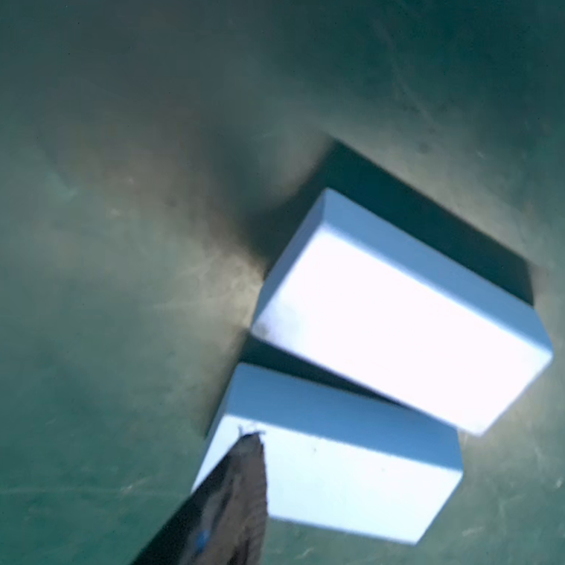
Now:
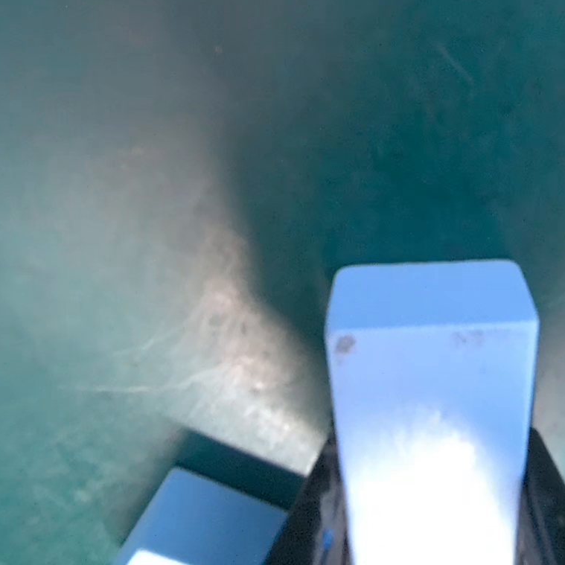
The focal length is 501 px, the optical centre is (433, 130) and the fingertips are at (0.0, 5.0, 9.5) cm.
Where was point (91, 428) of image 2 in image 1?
[172, 340]
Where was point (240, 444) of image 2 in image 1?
[280, 343]
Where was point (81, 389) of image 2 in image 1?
[160, 308]
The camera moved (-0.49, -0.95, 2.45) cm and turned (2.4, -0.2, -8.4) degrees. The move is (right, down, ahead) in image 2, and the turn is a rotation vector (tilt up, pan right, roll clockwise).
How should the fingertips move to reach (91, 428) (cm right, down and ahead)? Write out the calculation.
Match in image 1: (172, 340)
Lens distortion: small
Without the rotation = (172, 340) rotated by (-2.4, 0.2, 8.4) degrees = (140, 323)
Shift in y = 323 - 428 = -105 px
Pixels from centre = 323 - 130 = 193 px
Depth = (focal length * move down - pixels from centre * move ahead) / shift = (501 * (-0.95) - 193 * 2.45) / (-105) = (-475.95 - 472.85) / (-105) = -948.8 / (-105) = 9.0 cm
Right of the camera ≈ -6.2 cm
Down from the camera ≈ 5.0 cm
Offset = (right, down, depth) - fingertips = (-6.2, 5.0, 9.0) - (0.0, 5.0, 9.5) = (-6.2, 0.0, -0.5) cm
Between the fingers? no
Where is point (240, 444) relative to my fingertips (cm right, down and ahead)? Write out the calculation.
Match in image 1: (280, 343)
Lens distortion: small
Without the rotation = (280, 343) rotated by (-2.4, 0.2, 8.4) degrees = (248, 343)
Shift in y = 343 - 444 = -101 px
Pixels from centre = 343 - 130 = 213 px
Depth = (focal length * move down - pixels from centre * move ahead) / shift = (501 * (-0.95) - 213 * 2.45) / (-101) = (-475.95 - 521.85) / (-101) = -997.8 / (-101) = 9.9 cm
Right of the camera ≈ -3.8 cm
Down from the camera ≈ 5.8 cm
Offset = (right, down, depth) - fingertips = (-3.8, 5.8, 9.9) - (0.0, 5.0, 9.5) = (-3.8, 0.8, 0.4) cm
Between the fingers? maybe
